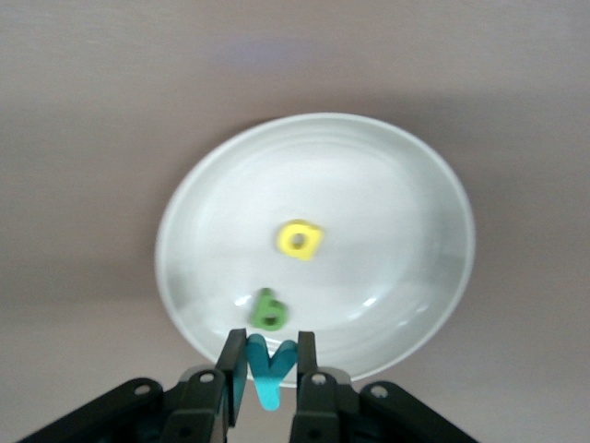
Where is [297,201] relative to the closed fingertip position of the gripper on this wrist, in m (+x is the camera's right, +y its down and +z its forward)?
(0.011, -0.073, 0.064)

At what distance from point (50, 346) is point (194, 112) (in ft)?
0.692

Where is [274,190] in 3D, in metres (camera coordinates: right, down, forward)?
(-0.014, -0.020, 0.223)

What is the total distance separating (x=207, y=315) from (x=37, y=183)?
0.135 metres

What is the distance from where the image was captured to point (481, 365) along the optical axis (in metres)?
0.310

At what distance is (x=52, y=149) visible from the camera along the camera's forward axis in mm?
207

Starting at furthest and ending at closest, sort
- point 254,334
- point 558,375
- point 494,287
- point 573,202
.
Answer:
point 558,375 > point 494,287 > point 573,202 > point 254,334

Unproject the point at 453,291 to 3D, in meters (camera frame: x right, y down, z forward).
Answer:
(0.107, 0.047, 0.245)

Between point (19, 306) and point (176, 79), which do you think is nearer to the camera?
point (176, 79)

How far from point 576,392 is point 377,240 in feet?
0.892

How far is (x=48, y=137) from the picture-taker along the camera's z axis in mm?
204

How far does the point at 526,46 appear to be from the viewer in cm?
20.5

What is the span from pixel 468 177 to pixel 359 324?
0.131 m

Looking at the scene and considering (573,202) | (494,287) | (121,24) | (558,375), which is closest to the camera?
(121,24)

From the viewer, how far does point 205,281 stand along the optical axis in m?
0.241

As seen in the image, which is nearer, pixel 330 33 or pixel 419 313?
pixel 330 33

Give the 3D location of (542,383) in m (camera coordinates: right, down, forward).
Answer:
(0.226, 0.148, 0.326)

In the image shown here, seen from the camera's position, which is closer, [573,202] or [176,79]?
[176,79]

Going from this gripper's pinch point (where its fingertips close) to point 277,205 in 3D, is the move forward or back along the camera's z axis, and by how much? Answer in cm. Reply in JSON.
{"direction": "forward", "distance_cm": 6.4}

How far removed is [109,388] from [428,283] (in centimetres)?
26.5

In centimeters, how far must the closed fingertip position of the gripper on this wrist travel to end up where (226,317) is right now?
10.2

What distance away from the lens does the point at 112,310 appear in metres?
0.257

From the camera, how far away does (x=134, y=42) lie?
7.41 inches

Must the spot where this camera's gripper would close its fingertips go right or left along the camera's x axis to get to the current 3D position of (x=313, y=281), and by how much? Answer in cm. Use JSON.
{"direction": "right", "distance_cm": 2.3}

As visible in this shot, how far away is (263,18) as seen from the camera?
0.618 ft

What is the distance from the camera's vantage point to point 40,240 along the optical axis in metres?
0.230

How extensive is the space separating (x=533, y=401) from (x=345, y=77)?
0.347m
